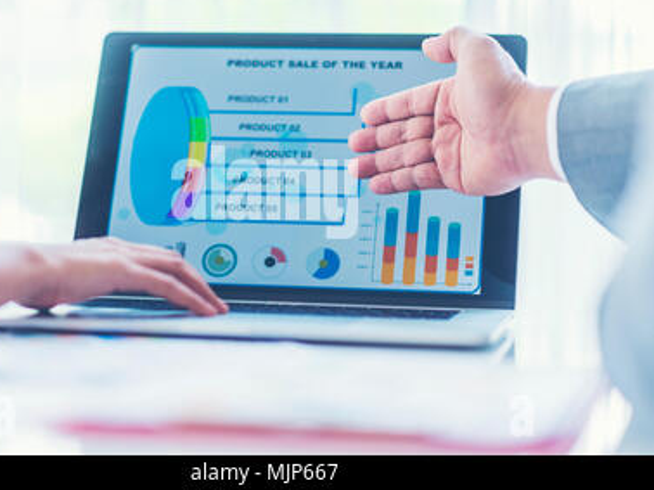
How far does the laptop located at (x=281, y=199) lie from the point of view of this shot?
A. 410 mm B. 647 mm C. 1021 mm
C.
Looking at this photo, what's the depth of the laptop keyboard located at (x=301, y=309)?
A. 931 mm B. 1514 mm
A.
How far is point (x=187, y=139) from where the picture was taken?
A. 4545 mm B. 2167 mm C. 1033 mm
C.
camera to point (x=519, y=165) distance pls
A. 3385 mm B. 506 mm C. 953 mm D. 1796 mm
C.
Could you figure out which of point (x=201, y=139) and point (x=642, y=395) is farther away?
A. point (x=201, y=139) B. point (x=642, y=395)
A.
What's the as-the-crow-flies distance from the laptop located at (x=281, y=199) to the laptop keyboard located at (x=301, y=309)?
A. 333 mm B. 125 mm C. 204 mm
B.
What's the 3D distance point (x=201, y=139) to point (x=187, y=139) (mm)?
12 mm
